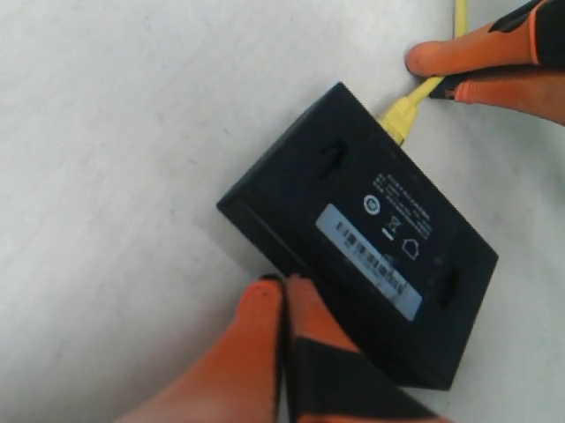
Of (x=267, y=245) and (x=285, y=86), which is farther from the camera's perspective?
(x=285, y=86)

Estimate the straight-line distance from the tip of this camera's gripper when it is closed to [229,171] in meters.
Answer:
0.04

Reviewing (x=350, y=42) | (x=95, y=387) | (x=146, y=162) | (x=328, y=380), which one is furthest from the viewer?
(x=350, y=42)

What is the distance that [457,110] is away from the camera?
0.19 metres

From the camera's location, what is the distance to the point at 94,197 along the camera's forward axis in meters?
0.11

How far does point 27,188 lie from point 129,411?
0.06m

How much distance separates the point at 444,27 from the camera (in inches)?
8.24

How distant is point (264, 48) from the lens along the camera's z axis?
0.15m

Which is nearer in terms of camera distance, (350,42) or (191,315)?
(191,315)

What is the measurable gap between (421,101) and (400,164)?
64mm

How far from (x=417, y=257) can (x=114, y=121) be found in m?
0.09

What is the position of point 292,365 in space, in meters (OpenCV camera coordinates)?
(0.002, 0.037, 0.093)

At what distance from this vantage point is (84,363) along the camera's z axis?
98 millimetres

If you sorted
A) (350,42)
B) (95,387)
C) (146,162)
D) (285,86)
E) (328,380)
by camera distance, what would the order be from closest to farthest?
(328,380) < (95,387) < (146,162) < (285,86) < (350,42)

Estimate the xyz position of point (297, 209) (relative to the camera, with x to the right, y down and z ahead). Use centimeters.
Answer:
(0.4, 0.4, 10.8)

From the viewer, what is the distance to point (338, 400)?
0.213 feet

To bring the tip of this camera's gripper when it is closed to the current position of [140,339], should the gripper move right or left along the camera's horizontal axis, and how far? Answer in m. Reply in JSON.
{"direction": "left", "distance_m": 0.035}

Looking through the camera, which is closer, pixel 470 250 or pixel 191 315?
pixel 191 315

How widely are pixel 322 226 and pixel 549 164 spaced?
16.5 cm

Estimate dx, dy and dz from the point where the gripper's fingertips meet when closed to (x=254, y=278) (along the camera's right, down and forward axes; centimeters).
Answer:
(-0.9, -0.7, 0.4)

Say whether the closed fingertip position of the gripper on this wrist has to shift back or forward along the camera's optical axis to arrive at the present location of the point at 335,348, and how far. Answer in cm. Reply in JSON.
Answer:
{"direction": "back", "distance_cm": 3.8}

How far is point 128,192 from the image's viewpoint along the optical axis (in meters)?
0.11

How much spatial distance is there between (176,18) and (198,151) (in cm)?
4.5

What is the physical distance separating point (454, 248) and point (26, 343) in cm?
11.3

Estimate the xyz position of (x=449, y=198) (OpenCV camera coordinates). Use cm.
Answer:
(6.7, 0.3, 17.4)

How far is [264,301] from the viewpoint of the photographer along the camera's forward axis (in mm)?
99

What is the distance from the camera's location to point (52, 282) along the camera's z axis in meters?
0.10
